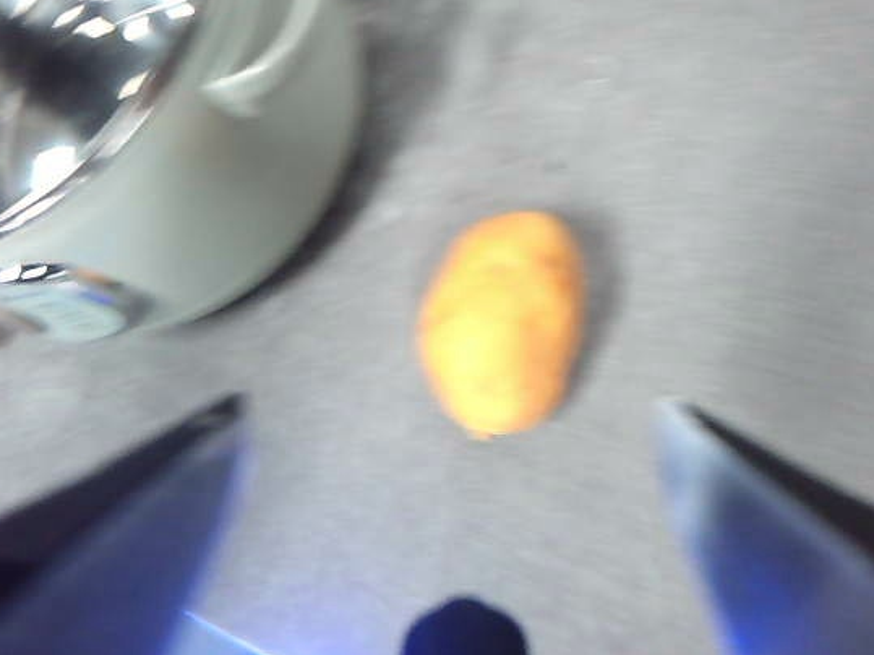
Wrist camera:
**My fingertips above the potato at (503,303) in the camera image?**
no

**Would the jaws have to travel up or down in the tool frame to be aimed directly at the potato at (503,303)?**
down

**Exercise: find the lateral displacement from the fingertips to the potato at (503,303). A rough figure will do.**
right by 0.02 meters

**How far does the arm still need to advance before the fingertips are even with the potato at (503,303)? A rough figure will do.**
approximately 0.15 meters

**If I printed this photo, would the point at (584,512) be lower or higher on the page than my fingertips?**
lower

